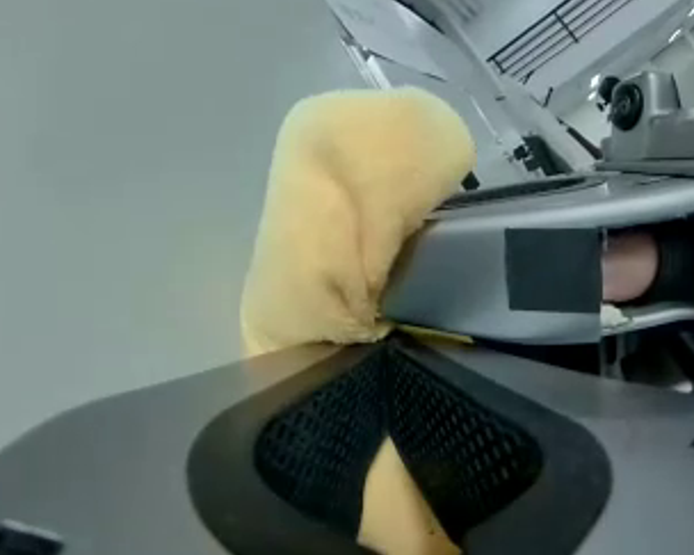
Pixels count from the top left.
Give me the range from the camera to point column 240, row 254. 12.0 cm or so.
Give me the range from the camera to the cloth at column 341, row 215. 7.6 cm or so.
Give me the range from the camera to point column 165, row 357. 9.4 cm or so.
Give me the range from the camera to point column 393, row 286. 9.1 cm or so.
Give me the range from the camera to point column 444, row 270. 8.4 cm or so.
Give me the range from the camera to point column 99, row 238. 8.9 cm or so.
